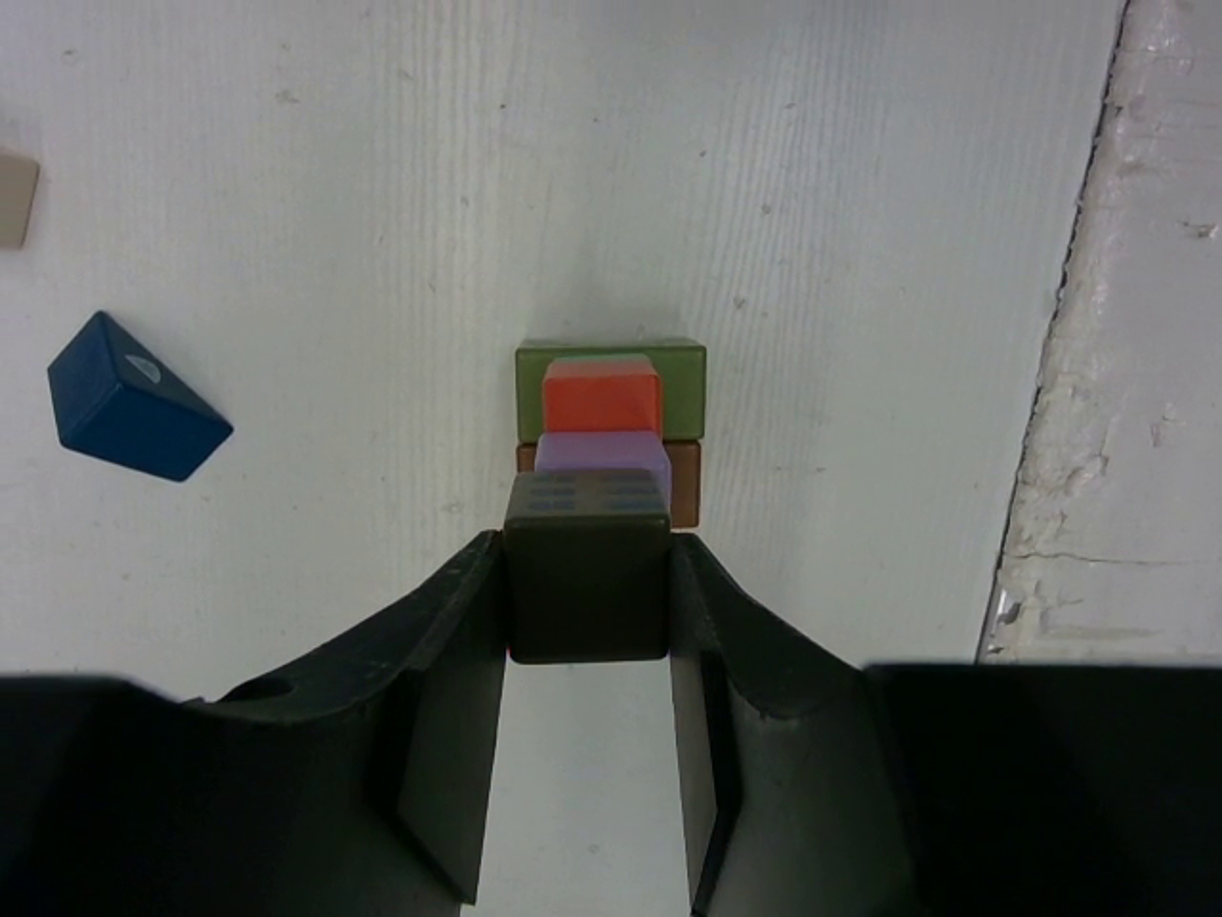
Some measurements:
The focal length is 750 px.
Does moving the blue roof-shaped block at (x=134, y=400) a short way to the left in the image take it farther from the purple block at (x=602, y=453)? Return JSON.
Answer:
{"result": "yes"}
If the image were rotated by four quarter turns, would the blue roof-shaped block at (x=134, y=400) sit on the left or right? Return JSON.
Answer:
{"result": "left"}
